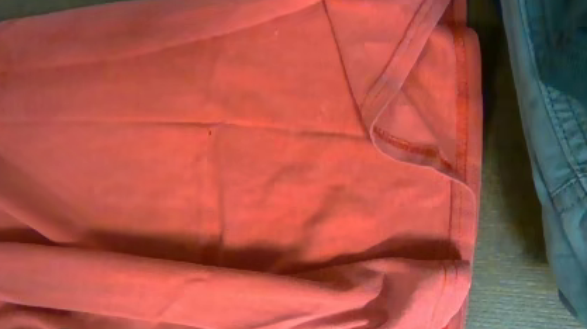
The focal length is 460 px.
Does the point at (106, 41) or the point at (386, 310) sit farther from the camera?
the point at (106, 41)
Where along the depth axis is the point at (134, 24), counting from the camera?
0.32 metres
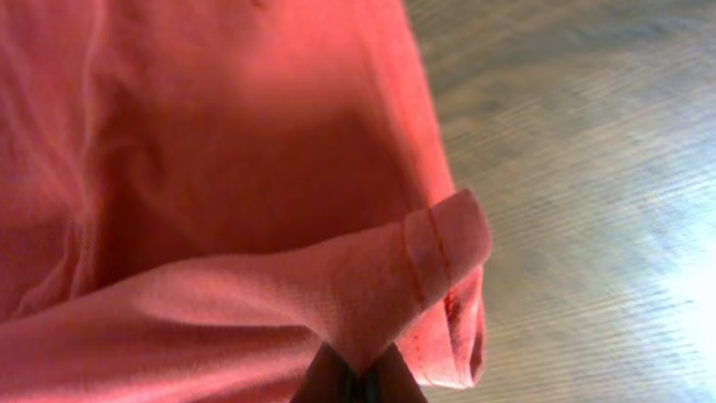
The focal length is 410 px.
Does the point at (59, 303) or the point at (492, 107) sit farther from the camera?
the point at (59, 303)
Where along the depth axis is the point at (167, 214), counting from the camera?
0.17 metres
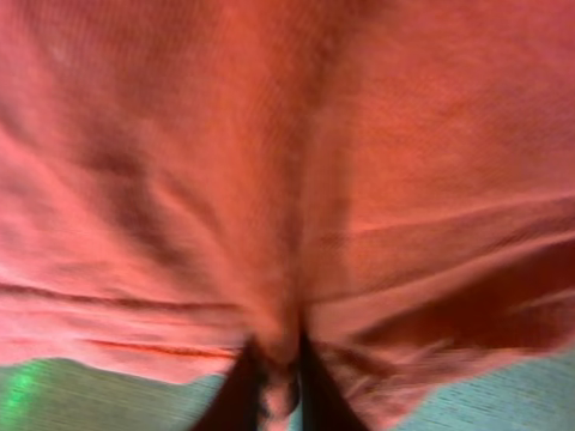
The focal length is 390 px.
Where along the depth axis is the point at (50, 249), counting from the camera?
0.08 metres
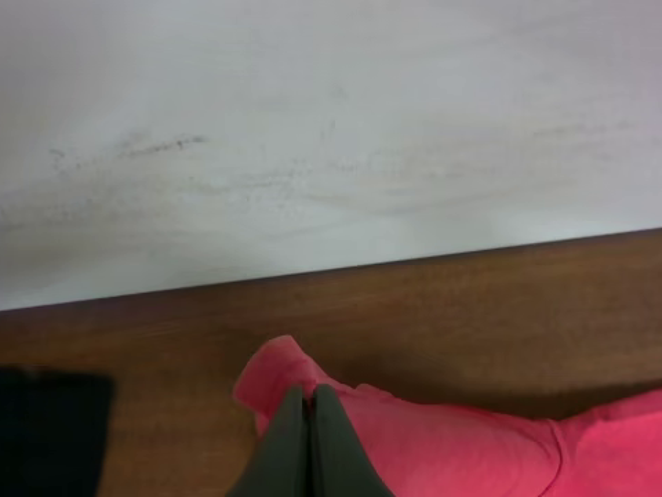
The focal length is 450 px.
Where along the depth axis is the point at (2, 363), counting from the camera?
0.31 metres
